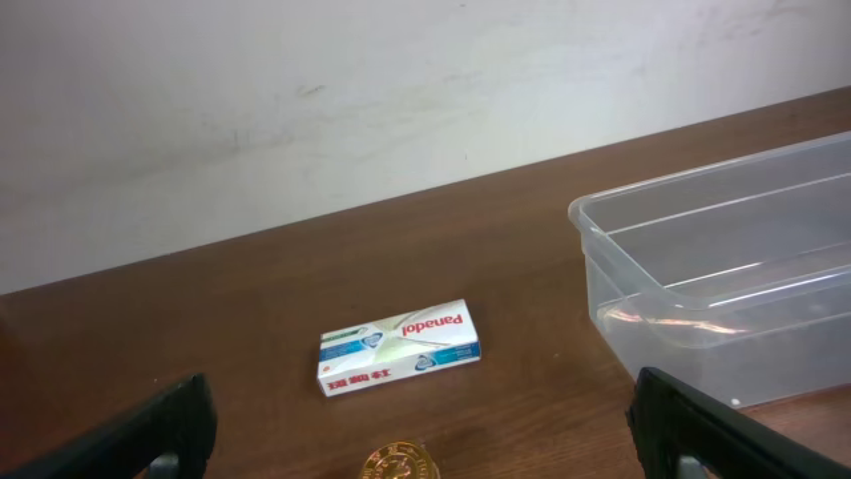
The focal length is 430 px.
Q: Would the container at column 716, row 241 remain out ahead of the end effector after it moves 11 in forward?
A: No.
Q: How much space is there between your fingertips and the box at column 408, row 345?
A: 9.3 in.
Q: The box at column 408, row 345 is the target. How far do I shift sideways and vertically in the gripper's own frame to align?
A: Left by 0.5 in, down by 5.6 in.
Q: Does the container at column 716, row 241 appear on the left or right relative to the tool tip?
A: Right.
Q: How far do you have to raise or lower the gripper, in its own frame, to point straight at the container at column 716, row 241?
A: Down by 2.9 in.
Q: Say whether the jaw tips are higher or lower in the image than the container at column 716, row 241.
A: Lower.
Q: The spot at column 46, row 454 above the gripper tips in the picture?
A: No.
